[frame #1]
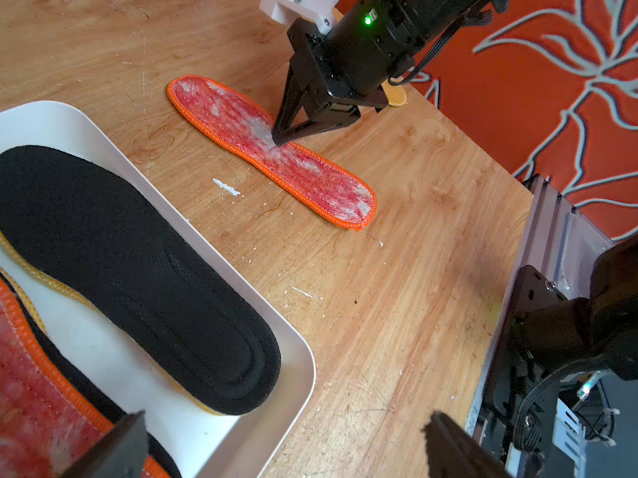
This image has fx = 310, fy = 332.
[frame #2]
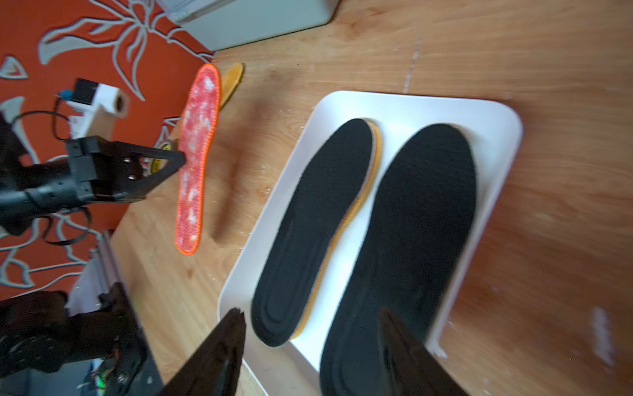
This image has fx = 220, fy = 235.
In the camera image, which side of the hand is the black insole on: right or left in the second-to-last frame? left
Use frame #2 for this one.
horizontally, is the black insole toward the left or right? right
